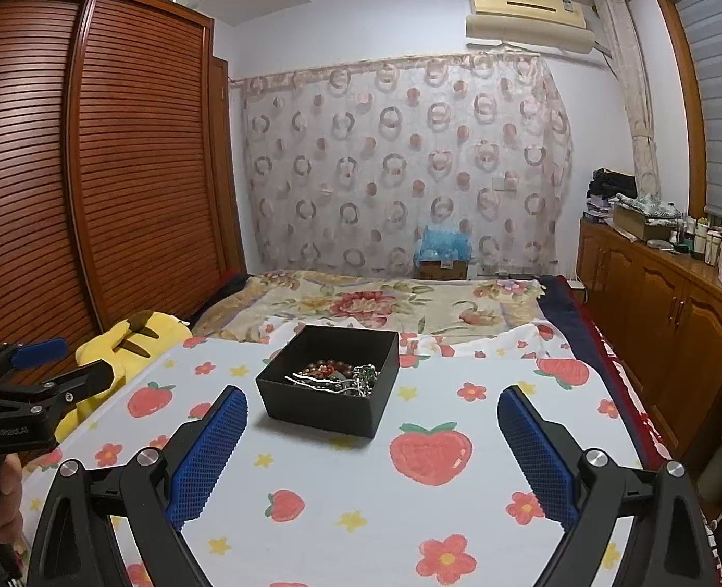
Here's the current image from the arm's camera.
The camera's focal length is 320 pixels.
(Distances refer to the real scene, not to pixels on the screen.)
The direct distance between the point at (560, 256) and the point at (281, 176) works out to 2.10 meters.
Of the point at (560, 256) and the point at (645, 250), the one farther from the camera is the point at (560, 256).
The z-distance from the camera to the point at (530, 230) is 1.91 meters.
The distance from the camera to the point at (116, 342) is 0.62 meters.
